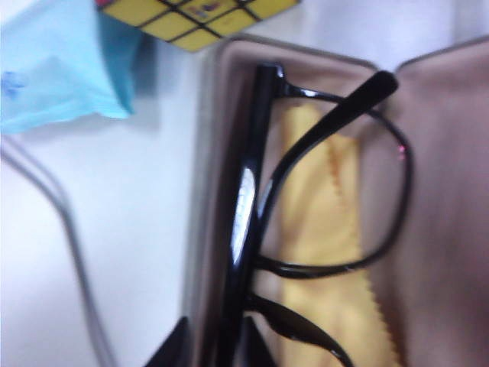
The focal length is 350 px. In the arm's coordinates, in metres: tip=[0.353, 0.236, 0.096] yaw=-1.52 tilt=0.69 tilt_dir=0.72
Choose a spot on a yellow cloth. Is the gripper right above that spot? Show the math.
Yellow cloth: at (319, 196)
Going straight down, the gripper lands at: (272, 280)
Error right in the image ≈ 0.016 m
Error up in the image ≈ 0.032 m
Image right, in the arm's axes = (cos(yaw), sin(yaw)) = (cos(-1.52), sin(-1.52)) = (0.051, -0.999)
Image up, in the arm's axes = (-sin(yaw), cos(yaw)) = (0.999, 0.051)
Move = error right · image right + error up · image up = 0.016 · (0.051, -0.999) + 0.032 · (0.999, 0.051) = (0.033, -0.014) m
Goal = tip + move = (0.353, 0.236) + (0.033, -0.014) = (0.386, 0.222) m
Distance to move = √(0.033² + (-0.014)²) = 0.036 m
Lined up (within 0.02 m)? 0.036 ≥ 0.02, so no
